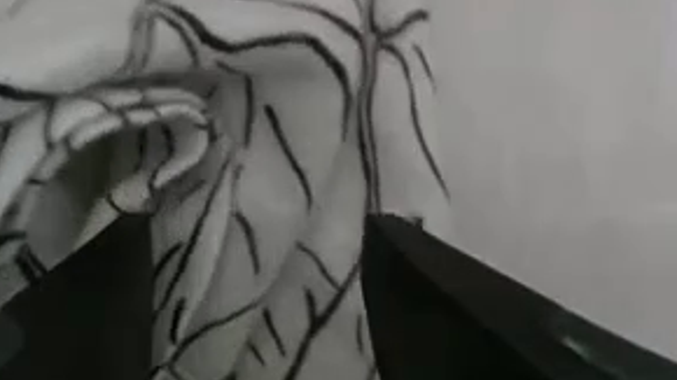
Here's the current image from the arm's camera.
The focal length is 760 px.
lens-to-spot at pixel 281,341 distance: 130 millimeters
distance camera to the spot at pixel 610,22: 162 millimeters
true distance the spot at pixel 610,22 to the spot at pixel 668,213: 39 millimeters
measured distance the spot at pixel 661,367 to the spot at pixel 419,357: 26 millimeters
